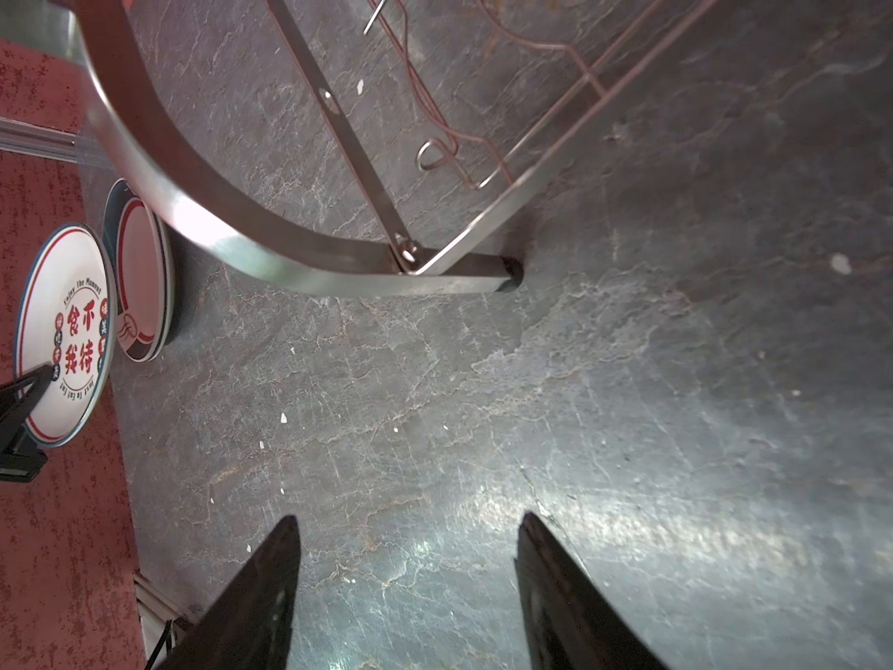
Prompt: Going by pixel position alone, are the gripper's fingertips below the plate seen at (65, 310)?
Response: Yes.

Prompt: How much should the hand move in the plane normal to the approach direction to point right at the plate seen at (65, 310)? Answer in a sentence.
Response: It's 34.4cm left and 6.6cm down.

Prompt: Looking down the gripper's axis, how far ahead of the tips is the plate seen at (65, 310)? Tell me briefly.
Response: About 28.0cm, forward only.

